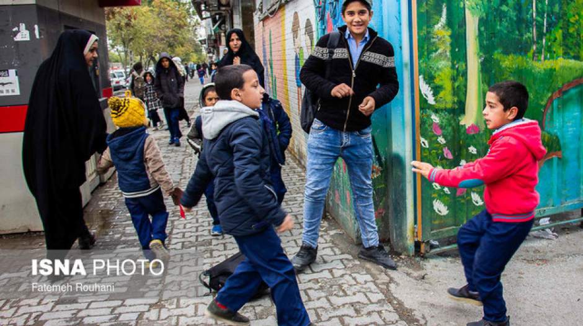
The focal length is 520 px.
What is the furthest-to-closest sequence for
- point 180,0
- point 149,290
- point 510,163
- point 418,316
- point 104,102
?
1. point 180,0
2. point 104,102
3. point 149,290
4. point 418,316
5. point 510,163

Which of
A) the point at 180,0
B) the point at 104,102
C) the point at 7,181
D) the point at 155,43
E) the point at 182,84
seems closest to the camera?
the point at 7,181

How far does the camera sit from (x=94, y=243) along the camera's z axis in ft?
16.7

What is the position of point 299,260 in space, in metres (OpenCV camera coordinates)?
(0.06, 0.78, 4.16)

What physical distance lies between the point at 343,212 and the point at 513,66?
198 centimetres

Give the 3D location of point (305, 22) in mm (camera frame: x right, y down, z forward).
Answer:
(170, -1716, 6316)

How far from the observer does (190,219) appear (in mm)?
5793

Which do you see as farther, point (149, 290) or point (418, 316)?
point (149, 290)

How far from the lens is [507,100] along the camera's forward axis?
288cm

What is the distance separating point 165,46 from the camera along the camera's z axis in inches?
1590

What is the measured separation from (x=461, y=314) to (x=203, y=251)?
2.37 metres

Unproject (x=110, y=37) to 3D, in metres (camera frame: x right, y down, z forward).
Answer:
(-12.99, -8.97, 37.09)

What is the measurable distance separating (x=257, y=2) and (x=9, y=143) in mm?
7539

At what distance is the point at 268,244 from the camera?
3.03 metres

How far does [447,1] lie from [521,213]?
180 cm

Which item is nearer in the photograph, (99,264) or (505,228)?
(505,228)

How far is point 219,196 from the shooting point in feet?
9.91

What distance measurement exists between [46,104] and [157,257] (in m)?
1.55

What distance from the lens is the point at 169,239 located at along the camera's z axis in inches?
203

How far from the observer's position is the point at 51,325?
11.5 ft

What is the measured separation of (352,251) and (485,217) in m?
1.62

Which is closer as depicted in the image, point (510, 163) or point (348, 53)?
point (510, 163)

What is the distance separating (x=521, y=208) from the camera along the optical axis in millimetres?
2928
